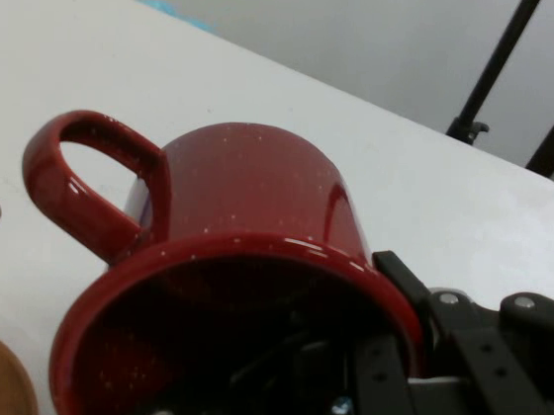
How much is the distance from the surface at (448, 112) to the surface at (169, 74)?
58.6cm
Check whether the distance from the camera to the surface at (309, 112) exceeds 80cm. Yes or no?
No
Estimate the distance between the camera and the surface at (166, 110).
50.6cm
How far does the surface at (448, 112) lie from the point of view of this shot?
99.2cm
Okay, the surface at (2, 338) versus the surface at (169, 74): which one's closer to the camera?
The surface at (2, 338)
